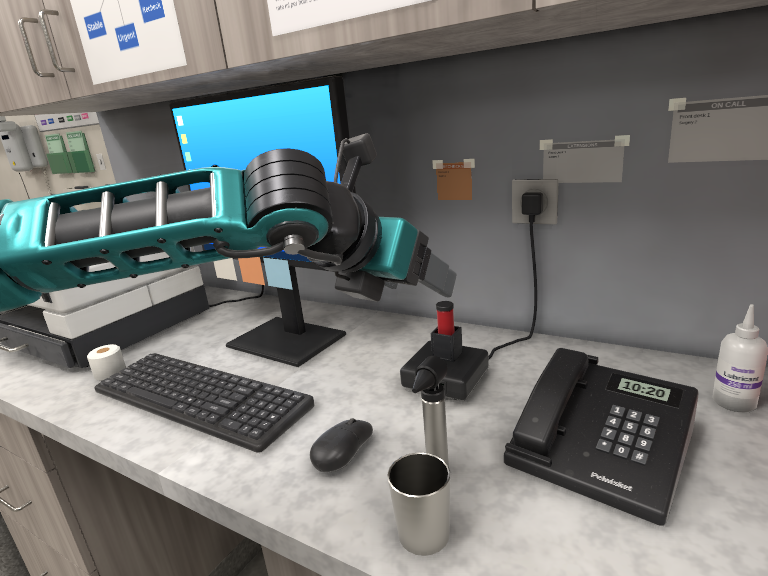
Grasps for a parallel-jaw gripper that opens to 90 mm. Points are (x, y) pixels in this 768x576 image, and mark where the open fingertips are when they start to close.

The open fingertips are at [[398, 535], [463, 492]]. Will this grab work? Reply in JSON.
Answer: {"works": true}

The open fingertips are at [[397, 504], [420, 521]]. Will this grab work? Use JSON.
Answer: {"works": false, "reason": "too_narrow"}

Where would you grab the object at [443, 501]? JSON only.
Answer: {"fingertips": [[381, 514], [462, 503]]}

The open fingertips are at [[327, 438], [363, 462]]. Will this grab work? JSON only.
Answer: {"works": true}

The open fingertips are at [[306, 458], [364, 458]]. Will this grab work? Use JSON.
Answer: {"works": true}

